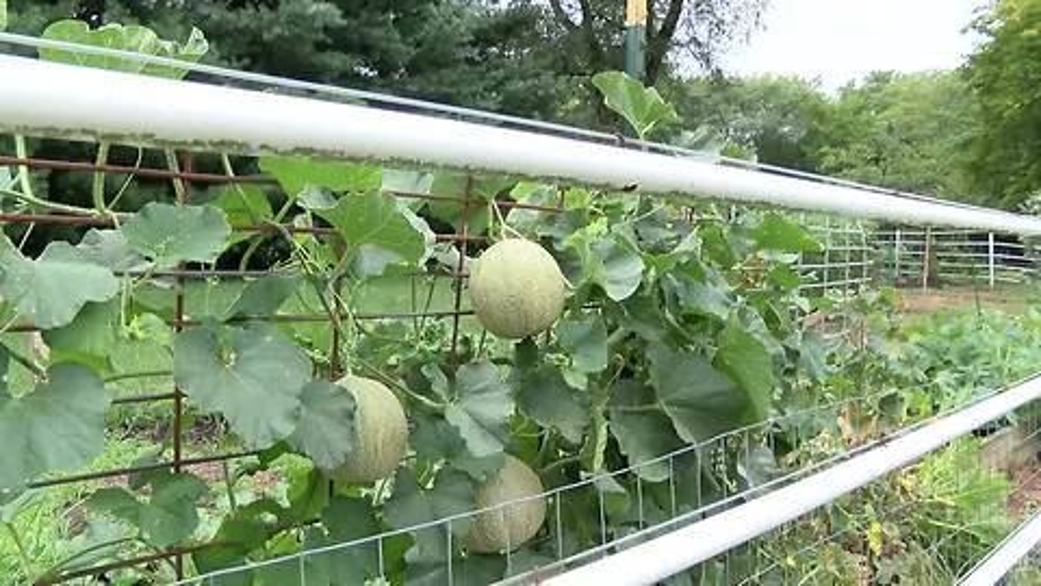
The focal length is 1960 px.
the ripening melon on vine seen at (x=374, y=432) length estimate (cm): 14.1
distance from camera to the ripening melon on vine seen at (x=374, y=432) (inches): 108.6
